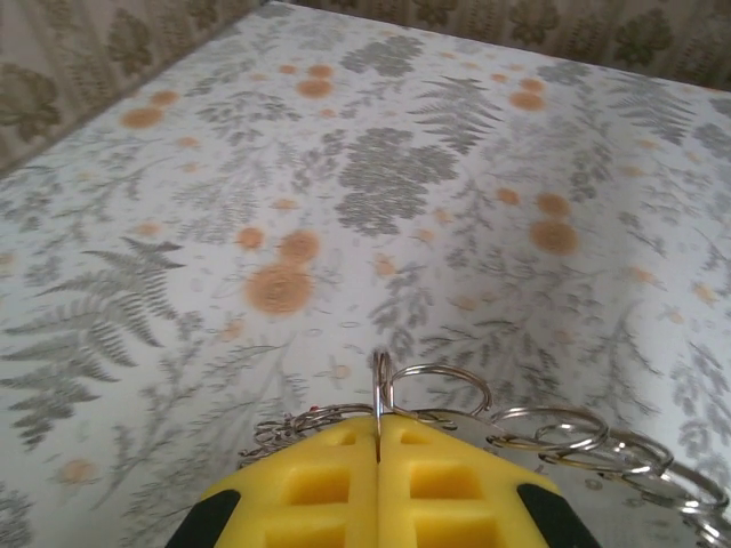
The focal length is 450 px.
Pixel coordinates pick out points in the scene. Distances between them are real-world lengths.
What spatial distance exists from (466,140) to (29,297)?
1.269ft

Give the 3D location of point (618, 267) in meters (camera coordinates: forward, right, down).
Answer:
(0.340, 0.192, -0.005)

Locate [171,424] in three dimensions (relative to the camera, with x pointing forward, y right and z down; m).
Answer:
(0.248, -0.111, 0.084)

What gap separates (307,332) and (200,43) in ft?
1.579

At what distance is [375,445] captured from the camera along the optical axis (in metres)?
0.076

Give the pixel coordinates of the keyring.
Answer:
[537, 428]

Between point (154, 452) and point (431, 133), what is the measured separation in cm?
36.4

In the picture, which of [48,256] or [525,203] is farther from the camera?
[525,203]

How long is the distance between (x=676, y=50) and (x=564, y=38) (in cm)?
13.8

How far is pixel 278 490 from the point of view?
0.066 m

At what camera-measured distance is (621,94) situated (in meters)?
0.519

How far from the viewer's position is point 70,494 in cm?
22.3

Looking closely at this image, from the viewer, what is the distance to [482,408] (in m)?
0.254

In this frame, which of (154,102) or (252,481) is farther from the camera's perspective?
(154,102)

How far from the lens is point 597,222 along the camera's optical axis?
37.3 cm

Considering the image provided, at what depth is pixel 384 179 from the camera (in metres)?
0.397

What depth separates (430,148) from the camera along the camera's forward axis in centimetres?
43.0
